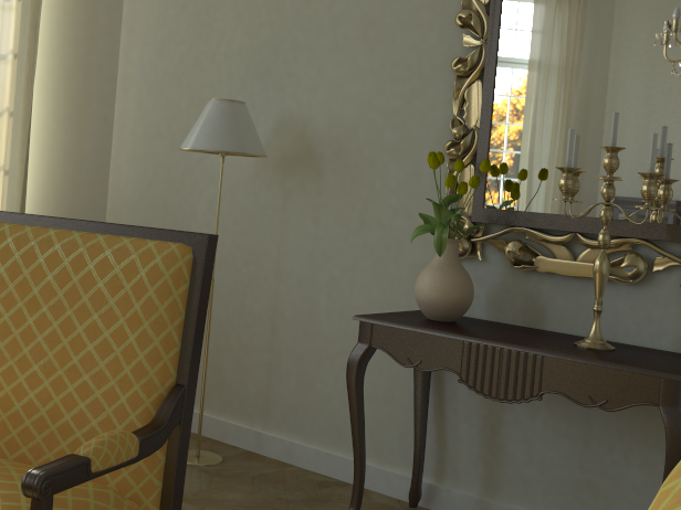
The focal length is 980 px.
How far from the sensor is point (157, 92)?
4.85 m

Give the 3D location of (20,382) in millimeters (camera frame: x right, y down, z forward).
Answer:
(-720, 288, 2173)

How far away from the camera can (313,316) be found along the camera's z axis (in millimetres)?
4271

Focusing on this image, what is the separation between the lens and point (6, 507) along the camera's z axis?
1785mm

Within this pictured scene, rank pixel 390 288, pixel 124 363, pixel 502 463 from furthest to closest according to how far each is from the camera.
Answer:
1. pixel 390 288
2. pixel 502 463
3. pixel 124 363

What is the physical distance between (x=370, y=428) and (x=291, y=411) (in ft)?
1.38

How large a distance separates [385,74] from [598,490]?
1.79m

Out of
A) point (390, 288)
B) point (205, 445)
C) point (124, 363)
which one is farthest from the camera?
point (205, 445)

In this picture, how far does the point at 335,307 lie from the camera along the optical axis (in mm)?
4201

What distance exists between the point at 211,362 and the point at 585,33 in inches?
88.8

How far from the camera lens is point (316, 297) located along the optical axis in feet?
14.0

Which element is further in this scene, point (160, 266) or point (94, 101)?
point (94, 101)

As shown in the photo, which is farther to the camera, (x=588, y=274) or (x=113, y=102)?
(x=113, y=102)

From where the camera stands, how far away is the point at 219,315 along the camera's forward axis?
4.60 meters

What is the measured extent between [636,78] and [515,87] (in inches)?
17.3

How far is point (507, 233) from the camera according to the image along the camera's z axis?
12.1 feet

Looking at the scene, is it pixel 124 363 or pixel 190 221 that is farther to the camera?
pixel 190 221

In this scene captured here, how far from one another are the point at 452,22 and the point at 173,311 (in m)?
2.22

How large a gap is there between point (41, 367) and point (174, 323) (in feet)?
1.12

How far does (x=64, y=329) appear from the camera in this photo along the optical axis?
7.03ft

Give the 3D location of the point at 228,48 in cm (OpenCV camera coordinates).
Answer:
(-53, -98, 457)

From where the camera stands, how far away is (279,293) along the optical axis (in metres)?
4.38

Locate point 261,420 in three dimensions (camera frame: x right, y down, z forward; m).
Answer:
(-0.36, 0.74, 4.44)
